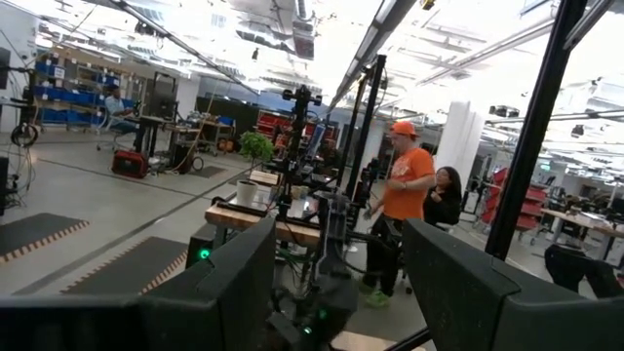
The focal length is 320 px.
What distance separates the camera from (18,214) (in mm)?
3078

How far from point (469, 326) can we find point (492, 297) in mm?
12

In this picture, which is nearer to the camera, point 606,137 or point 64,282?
point 64,282

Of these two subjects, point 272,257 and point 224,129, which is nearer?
point 272,257

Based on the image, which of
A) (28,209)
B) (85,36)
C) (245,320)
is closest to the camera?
(245,320)

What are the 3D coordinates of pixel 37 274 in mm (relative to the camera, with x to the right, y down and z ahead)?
(-2006, 699, 2266)

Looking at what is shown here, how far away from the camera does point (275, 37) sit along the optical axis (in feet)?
17.351

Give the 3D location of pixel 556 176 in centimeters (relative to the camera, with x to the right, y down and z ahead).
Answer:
(423.4, -2.2, 546.0)

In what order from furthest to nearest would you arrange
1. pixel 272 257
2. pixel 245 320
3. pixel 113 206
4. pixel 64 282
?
1. pixel 113 206
2. pixel 64 282
3. pixel 272 257
4. pixel 245 320

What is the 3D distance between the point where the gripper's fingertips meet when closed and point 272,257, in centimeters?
2.7

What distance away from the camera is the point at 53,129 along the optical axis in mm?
5773

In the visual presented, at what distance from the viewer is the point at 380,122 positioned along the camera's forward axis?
5.831 metres

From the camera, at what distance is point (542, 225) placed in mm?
5931

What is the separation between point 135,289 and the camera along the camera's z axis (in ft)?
7.645

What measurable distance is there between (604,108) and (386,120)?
10.124ft

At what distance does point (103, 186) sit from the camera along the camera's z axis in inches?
171.38

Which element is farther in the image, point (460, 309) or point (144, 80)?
point (144, 80)

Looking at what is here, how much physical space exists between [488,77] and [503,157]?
5.295 feet

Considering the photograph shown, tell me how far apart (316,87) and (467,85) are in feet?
8.271

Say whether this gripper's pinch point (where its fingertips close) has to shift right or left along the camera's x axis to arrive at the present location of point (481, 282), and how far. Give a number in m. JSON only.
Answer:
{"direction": "right", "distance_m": 0.024}

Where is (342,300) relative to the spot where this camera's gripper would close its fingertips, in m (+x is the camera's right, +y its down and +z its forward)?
(0.034, 0.170, 0.376)

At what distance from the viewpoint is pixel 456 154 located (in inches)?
197.58

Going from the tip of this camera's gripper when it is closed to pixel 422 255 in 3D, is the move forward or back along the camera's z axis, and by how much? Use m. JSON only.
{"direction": "back", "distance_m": 0.020}

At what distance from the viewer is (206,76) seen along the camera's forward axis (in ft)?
19.222

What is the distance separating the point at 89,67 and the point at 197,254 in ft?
17.636

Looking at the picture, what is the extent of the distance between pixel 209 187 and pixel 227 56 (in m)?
2.393

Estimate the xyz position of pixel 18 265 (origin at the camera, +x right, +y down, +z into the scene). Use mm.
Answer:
(-2198, 650, 2322)
